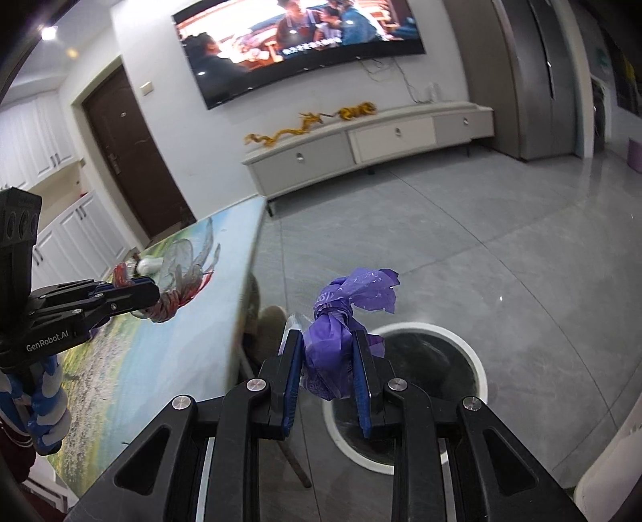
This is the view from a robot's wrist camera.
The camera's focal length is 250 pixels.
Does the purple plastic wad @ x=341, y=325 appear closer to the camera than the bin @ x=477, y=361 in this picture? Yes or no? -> yes
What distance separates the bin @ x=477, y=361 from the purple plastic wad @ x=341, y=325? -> 30.6 centimetres
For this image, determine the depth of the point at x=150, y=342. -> 25.1 centimetres
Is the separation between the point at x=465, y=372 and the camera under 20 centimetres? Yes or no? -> no
